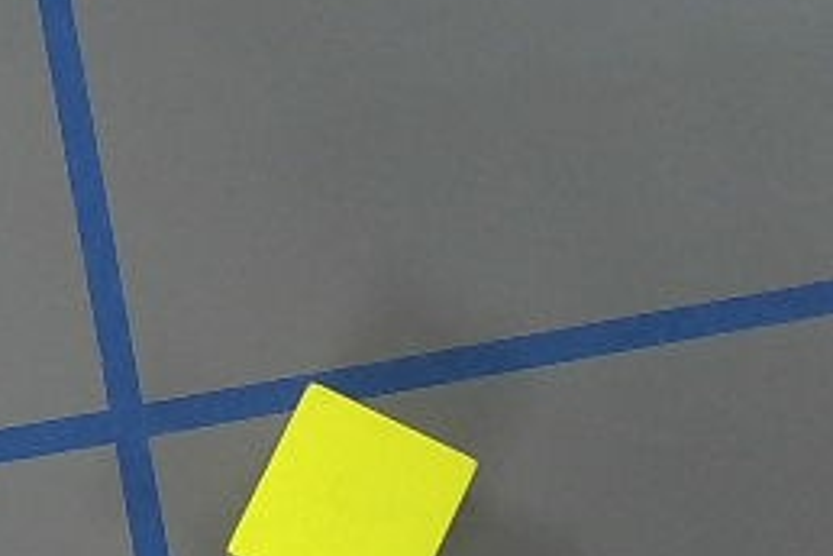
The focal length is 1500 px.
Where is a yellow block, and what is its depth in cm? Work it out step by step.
Pixel: (343, 522)
Endpoints: (265, 468), (433, 552)
Size in the image = sqrt((433 - 265)**2 + (552 - 468)**2) = 188 px
True size ~ 5.0 cm
Depth = focal length * true size / size in the image = 1500 * 5.0 / 188 = 39.9 cm
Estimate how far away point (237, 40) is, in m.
0.462
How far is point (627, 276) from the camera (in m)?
0.453
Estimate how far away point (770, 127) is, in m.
0.457
